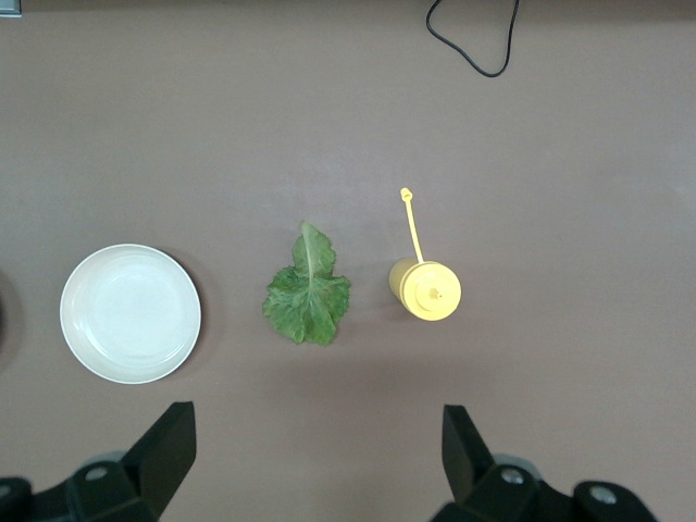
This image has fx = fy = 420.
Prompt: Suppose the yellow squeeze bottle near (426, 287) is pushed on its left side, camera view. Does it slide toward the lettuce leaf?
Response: no

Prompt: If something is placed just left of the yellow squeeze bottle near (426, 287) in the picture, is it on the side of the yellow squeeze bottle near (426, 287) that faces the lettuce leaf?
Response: yes

